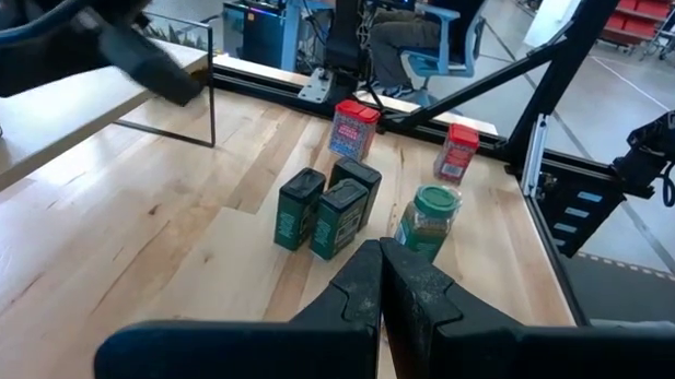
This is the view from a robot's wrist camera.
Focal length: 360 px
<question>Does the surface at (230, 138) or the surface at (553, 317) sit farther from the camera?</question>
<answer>surface at (230, 138)</answer>
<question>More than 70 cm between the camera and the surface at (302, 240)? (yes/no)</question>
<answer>no</answer>
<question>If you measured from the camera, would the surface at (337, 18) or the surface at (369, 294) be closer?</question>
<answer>surface at (369, 294)</answer>
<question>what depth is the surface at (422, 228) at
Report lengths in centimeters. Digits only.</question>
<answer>37.3</answer>
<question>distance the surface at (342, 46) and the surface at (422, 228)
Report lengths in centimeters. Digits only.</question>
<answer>38.2</answer>
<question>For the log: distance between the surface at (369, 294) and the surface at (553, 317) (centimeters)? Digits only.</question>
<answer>44.3</answer>
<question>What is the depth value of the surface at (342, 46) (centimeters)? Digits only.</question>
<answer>61.1</answer>
